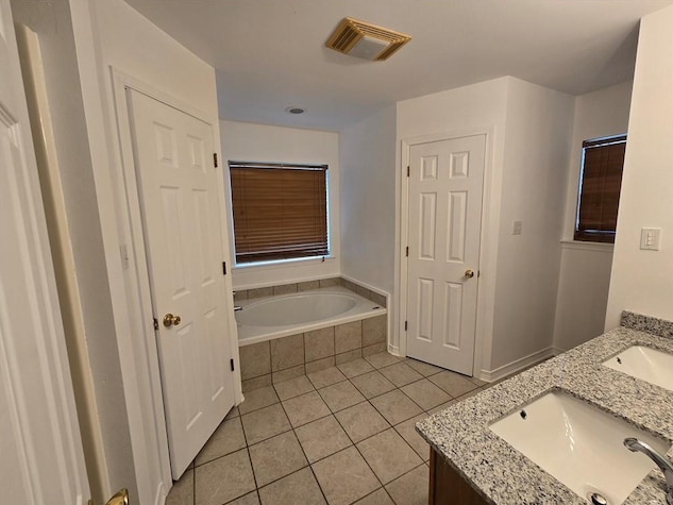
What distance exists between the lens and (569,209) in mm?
2524

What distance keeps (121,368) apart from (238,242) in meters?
2.15

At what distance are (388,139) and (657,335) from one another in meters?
2.13

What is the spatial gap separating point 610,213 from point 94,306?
3232 millimetres

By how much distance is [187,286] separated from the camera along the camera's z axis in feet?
5.23

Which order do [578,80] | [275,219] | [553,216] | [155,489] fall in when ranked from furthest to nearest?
1. [275,219]
2. [553,216]
3. [578,80]
4. [155,489]

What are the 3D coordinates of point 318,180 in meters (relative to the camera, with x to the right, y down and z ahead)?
(-0.21, -0.84, 3.45)

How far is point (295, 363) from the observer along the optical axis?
2.48 meters

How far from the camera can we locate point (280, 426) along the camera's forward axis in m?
1.93

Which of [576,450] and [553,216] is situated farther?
[553,216]

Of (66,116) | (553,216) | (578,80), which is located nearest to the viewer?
(66,116)

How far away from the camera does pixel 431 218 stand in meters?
2.45

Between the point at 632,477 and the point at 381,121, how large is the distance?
104 inches

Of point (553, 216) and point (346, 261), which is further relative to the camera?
point (346, 261)

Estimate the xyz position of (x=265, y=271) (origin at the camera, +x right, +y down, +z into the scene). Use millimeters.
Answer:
(-785, 212, 3258)

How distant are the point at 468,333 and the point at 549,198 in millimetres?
1282

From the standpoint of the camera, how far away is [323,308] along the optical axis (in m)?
3.39

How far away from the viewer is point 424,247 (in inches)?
99.2

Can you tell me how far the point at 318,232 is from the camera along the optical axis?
352 centimetres

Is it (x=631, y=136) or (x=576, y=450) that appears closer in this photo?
(x=576, y=450)

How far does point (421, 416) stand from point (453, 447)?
138 cm

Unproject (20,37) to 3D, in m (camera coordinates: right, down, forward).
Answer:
(-0.83, -0.56, 0.78)

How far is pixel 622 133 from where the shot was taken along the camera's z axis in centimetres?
219
